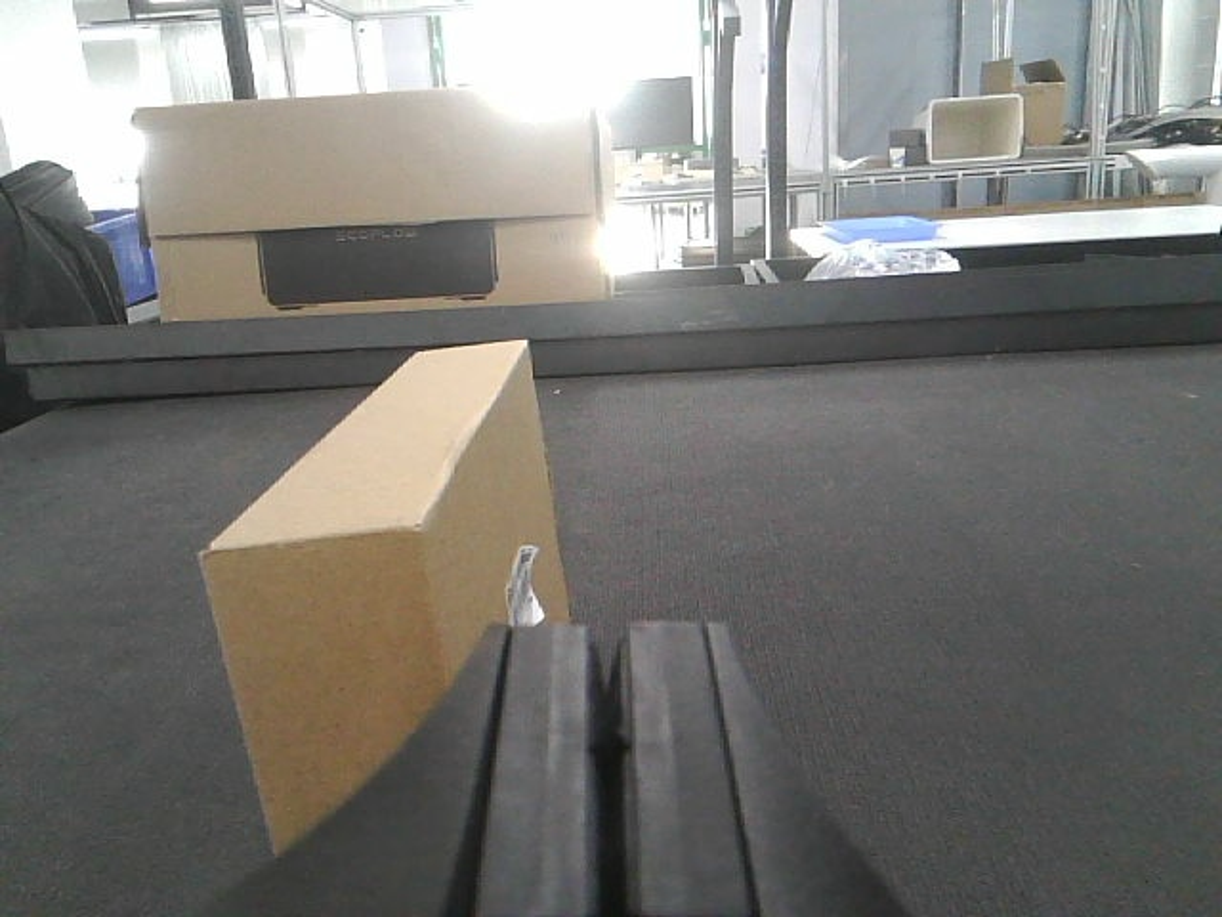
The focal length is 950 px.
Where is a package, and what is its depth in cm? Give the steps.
Pixel: (379, 201)
Edge pixels: (146, 213), (612, 190)
Span in pixels = √((612 - 146)² + (213 - 190)²) = 467 px
Real span ≈ 48.6 cm
Distance from the camera = focal length × real span / span in pixels = 950 × 48.6 / 467 = 98.9 cm
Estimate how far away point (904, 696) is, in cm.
40.7
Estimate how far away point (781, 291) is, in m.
0.949
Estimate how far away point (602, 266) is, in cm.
99.5
